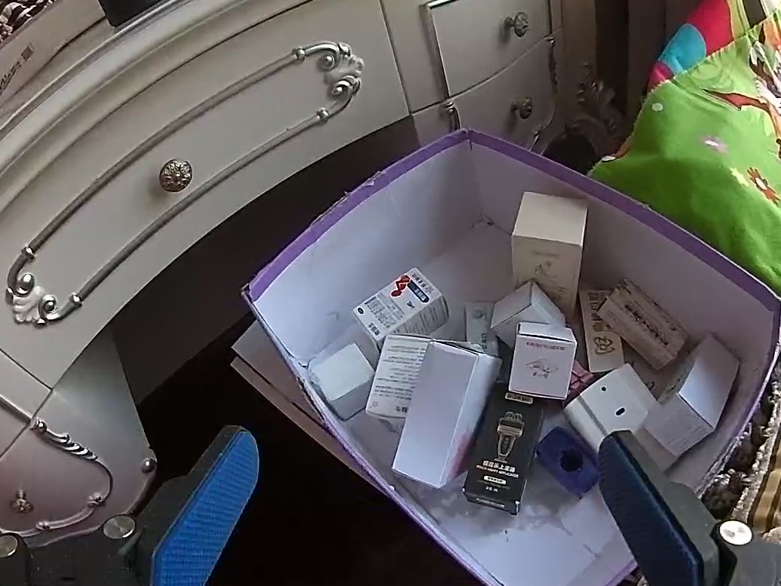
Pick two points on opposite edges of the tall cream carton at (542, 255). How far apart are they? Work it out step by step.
True span ≈ 5.1 cm
Edge pixels: (511, 252), (580, 260)
Span in pixels = √((580 − 511)² + (260 − 252)²) = 69 px
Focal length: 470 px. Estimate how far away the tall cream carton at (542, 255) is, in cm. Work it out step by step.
Distance = focal length × true span ÷ span in pixels = 470 × 5.1 ÷ 69 = 34.7 cm
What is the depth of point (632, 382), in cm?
31.2
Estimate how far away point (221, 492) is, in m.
0.086
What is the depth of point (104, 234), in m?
0.309
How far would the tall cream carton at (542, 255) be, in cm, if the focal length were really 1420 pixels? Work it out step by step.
Distance = focal length × true span ÷ span in pixels = 1420 × 5.1 ÷ 69 = 105.0 cm
